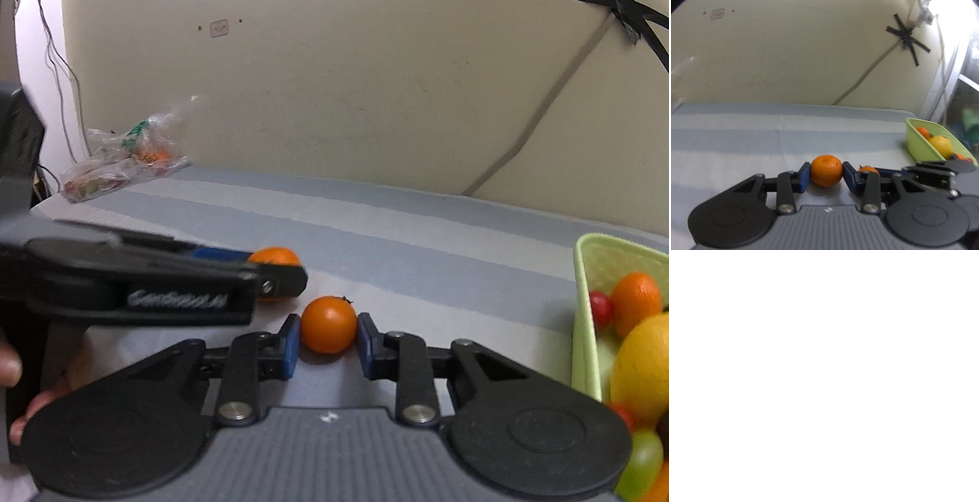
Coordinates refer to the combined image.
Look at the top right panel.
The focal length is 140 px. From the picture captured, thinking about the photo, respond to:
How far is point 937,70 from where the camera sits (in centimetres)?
44.0

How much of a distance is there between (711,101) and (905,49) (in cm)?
56.6

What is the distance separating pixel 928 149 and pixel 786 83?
0.323 m

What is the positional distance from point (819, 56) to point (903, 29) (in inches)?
10.67

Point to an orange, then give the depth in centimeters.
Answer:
(826, 170), 13.1 centimeters

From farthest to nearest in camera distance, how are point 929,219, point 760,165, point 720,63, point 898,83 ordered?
point 898,83, point 720,63, point 760,165, point 929,219

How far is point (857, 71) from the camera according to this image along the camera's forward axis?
35.3 cm

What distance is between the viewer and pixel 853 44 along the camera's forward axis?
30.2cm

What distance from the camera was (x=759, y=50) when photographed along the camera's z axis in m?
0.244

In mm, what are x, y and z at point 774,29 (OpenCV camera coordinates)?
(-113, -213, 228)

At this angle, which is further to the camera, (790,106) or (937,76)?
(937,76)

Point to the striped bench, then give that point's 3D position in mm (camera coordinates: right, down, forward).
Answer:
[729,146], at (-144, 22, 170)

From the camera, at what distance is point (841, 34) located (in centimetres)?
28.0

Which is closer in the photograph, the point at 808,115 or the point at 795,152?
the point at 795,152

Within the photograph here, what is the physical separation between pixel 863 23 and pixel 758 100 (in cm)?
32.2

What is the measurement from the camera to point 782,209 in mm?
58

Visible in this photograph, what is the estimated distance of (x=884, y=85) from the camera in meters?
0.410

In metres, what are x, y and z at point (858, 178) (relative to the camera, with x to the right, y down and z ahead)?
(0.023, 0.036, 0.105)

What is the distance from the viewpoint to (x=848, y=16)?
0.832ft
